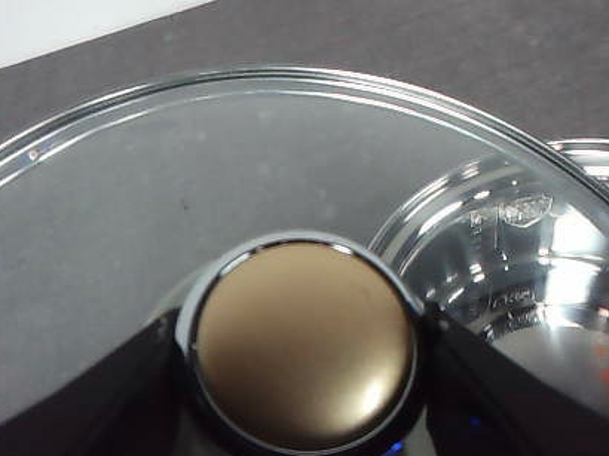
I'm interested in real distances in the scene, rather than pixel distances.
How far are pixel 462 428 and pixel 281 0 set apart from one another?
28.44 inches

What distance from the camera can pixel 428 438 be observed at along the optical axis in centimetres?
13.8

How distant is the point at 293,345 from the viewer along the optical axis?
111mm

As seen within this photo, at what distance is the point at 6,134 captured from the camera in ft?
2.333

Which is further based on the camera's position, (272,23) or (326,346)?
(272,23)

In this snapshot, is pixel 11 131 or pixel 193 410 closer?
pixel 193 410

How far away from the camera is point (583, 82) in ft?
1.954

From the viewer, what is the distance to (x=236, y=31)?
743mm

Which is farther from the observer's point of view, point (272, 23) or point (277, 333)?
point (272, 23)

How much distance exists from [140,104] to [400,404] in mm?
124

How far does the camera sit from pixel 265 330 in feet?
0.367

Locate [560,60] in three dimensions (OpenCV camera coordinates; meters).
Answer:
(0.236, -0.155, 0.617)

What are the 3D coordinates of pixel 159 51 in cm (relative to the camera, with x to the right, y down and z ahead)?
(-16.3, -19.9, 74.9)

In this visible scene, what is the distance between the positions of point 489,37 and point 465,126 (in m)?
0.500

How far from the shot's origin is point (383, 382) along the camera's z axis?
0.356ft

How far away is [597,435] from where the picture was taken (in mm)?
84

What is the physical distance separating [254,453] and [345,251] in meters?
0.037

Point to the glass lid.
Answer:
(39, 250)
